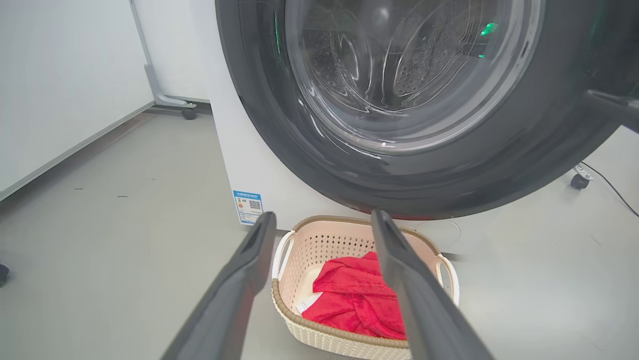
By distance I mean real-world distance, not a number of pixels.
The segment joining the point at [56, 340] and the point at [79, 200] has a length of 32 cm.
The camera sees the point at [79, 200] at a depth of 55 cm.
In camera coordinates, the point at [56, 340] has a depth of 36 cm.
